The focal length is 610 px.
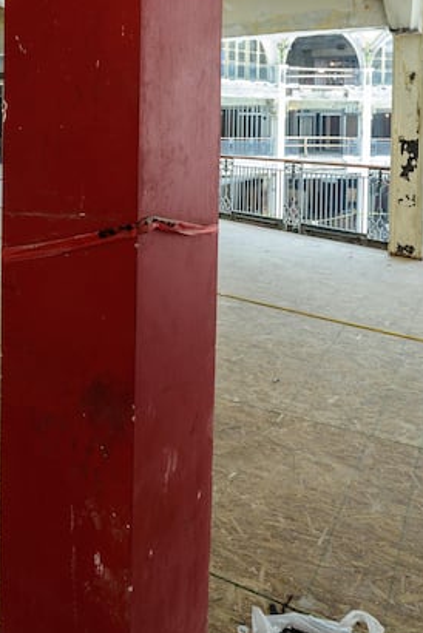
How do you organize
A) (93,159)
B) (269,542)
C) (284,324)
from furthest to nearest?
(284,324) → (269,542) → (93,159)

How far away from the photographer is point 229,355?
4392 mm

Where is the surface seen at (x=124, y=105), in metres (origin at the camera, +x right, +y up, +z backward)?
(-0.16, 0.39, -1.07)

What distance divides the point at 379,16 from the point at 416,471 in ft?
20.8

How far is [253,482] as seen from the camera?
2993mm

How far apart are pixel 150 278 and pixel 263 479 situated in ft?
6.48

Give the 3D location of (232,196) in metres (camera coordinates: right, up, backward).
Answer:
(0.39, 2.33, -11.75)

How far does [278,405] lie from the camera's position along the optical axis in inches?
148

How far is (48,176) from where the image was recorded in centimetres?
119

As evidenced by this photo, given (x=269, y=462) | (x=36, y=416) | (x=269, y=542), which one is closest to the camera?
(x=36, y=416)

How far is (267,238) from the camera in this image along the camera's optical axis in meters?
9.08

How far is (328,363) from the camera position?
14.5 feet

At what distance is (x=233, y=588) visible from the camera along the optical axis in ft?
7.87

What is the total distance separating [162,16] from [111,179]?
337mm

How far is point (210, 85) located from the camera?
1.39 meters

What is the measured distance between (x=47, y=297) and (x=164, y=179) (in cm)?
34

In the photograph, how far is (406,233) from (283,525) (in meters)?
6.03

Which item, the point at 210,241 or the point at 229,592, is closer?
the point at 210,241

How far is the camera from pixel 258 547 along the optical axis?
8.56ft

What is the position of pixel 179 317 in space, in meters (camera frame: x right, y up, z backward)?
(-0.07, 0.01, -1.38)

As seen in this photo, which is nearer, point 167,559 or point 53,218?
point 53,218

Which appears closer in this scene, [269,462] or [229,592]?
[229,592]

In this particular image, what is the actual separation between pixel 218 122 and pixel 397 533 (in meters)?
1.92
